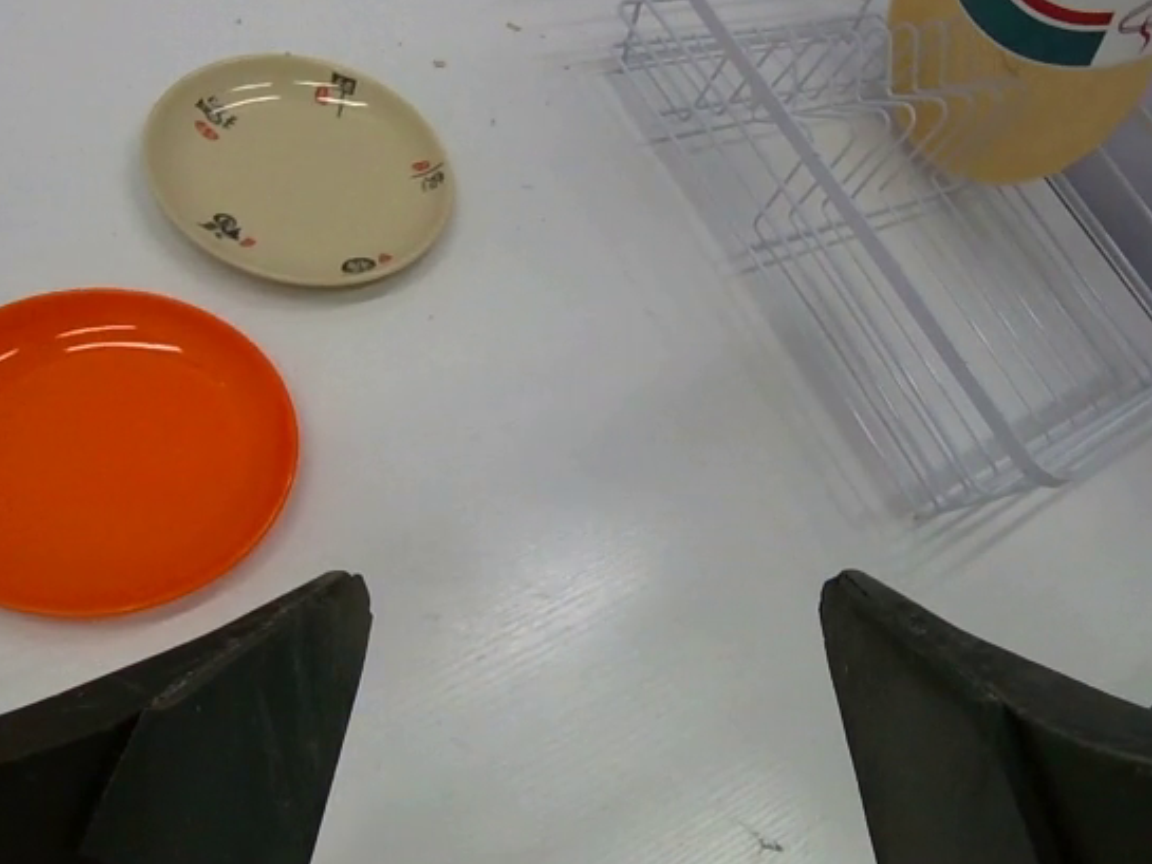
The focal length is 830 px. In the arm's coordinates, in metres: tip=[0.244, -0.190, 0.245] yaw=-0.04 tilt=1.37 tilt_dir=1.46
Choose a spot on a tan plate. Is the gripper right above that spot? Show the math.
Tan plate: pixel (294, 170)
Going straight down, the gripper lands at: (435, 766)
Gap right in the picture ≈ -0.105 m
Gap up in the picture ≈ 0.297 m
Picture right, in the arm's axes = (cos(yaw), sin(yaw)) = (cos(-0.04), sin(-0.04)) = (0.999, -0.040)
Picture up, in the arm's axes = (-sin(yaw), cos(yaw)) = (0.040, 0.999)
Move = gap right * picture right + gap up * picture up = -0.105 * (0.999, -0.040) + 0.297 * (0.040, 0.999) = (-0.093, 0.301) m
New position = tip + move = (0.244, -0.190) + (-0.093, 0.301) = (0.151, 0.111) m
Length of the move = sqrt((-0.093)^2 + 0.301^2) = 0.315 m
Lined up (within 0.02 m)? 0.315 >= 0.02, so no
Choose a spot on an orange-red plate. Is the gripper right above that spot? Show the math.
Orange-red plate: pixel (121, 429)
Going straight down, the gripper lands at: (435, 766)
Gap right in the picture ≈ -0.147 m
Gap up in the picture ≈ 0.131 m
Picture right, in the arm's axes = (cos(yaw), sin(yaw)) = (cos(-0.04), sin(-0.04)) = (0.999, -0.040)
Picture up, in the arm's axes = (-sin(yaw), cos(yaw)) = (0.040, 0.999)
Move = gap right * picture right + gap up * picture up = -0.147 * (0.999, -0.040) + 0.131 * (0.040, 0.999) = (-0.142, 0.137) m
New position = tip + move = (0.244, -0.190) + (-0.142, 0.137) = (0.102, -0.053) m
Length of the move = sqrt((-0.142)^2 + 0.137^2) = 0.197 m
Lined up (within 0.02 m)? 0.197 >= 0.02, so no
